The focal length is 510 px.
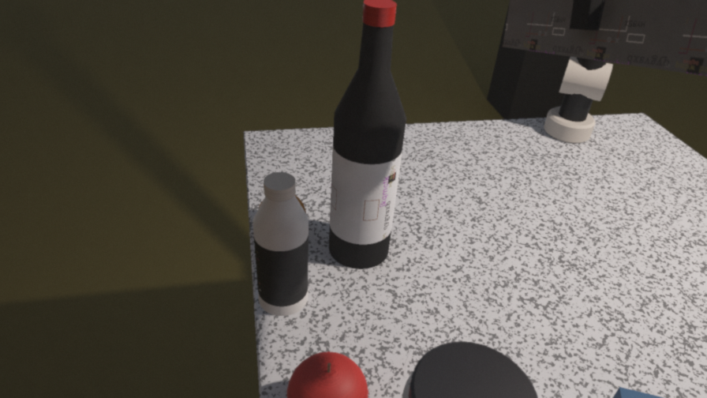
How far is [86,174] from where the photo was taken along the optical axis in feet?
7.549

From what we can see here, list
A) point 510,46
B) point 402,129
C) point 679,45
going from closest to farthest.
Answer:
point 679,45 → point 510,46 → point 402,129

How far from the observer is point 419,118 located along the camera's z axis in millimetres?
2916

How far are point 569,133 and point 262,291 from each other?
618 millimetres

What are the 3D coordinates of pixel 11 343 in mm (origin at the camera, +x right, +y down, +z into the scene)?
(-1047, 443, 1573)

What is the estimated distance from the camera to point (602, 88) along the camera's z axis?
2.738 ft

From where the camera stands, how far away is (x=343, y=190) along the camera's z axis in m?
0.560

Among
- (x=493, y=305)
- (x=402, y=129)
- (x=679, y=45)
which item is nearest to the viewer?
(x=679, y=45)

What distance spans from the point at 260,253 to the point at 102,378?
4.158 ft

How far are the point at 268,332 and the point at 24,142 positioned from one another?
2.487 m

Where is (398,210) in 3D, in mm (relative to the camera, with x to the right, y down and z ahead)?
(62, 16, 716)

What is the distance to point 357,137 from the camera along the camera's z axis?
51.4 cm

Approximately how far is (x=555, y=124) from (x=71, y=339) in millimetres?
1525

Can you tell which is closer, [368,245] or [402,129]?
[402,129]

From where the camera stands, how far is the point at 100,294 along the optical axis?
1.751 meters

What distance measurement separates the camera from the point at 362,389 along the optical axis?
432 mm

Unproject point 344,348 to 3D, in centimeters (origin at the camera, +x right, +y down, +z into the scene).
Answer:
(-0.9, 15.3, 52.6)

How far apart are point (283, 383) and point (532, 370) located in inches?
9.77

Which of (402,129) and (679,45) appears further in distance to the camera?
(402,129)

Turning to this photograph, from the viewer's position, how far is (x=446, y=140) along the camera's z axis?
2.895 ft

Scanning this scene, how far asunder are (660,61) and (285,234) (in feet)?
1.083

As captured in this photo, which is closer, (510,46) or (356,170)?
(510,46)

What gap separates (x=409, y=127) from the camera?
0.911 meters
